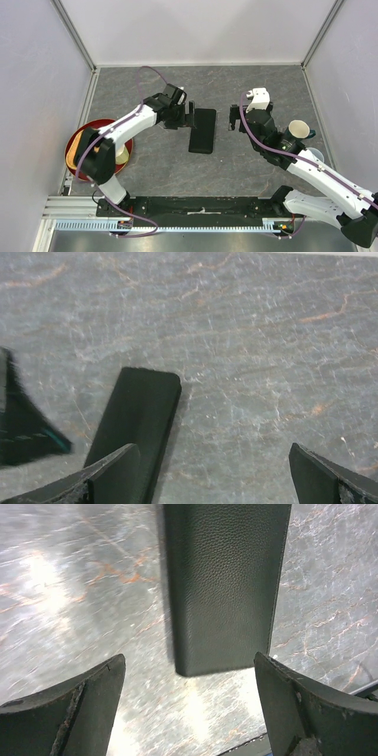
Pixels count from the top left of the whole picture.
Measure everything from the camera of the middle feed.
On which side, left or right, of the fingers is the case at pixel (140, 425)? Tell me briefly.
Answer: To center on the case at pixel (140, 425), the arm must translate left.
How far does the hand have to reach forward to get level with the case at pixel (140, 425)? Tell me briefly.
Answer: Looking down the gripper's axis, the fingertips are behind the case at pixel (140, 425) by 15.7cm.
